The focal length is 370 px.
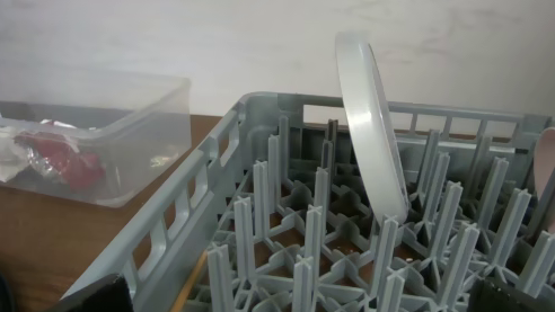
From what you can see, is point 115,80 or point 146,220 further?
point 115,80

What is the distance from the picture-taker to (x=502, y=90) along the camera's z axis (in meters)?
0.560

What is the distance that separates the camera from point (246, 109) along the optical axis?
443 mm

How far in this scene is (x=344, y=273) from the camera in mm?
315

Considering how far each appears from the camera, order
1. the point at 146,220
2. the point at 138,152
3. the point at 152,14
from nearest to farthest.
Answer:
1. the point at 146,220
2. the point at 138,152
3. the point at 152,14

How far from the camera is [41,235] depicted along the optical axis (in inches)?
15.06

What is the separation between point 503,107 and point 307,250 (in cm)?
48.0

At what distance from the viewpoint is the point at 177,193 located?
28.2 cm

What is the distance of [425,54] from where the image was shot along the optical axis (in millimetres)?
556

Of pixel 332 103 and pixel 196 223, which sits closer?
pixel 196 223

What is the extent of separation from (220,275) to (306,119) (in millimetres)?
315

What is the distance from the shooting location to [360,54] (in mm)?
267

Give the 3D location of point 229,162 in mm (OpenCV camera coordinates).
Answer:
(-50, 7, 395)

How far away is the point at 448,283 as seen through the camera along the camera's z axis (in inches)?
10.36

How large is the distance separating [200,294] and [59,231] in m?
0.194

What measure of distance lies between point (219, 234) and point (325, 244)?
10.2 cm

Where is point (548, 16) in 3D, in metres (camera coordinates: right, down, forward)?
(0.392, -0.202, 0.502)

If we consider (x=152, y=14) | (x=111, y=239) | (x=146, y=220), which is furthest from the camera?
(x=152, y=14)

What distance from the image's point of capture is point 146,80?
512mm

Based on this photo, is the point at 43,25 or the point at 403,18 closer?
the point at 403,18

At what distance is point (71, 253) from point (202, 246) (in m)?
0.135

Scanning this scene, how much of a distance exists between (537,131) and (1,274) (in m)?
0.559

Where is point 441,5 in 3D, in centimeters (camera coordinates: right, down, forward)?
(24.1, -22.1, 52.1)
